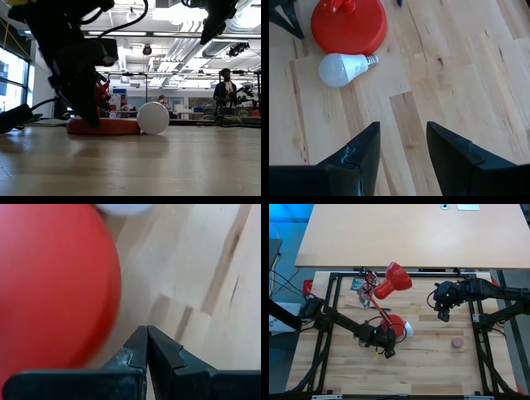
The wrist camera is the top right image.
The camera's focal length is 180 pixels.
### whats the distance gripper tips -> the lamp at 339,69
Measure in centimeters.
roughly 21.2 centimeters

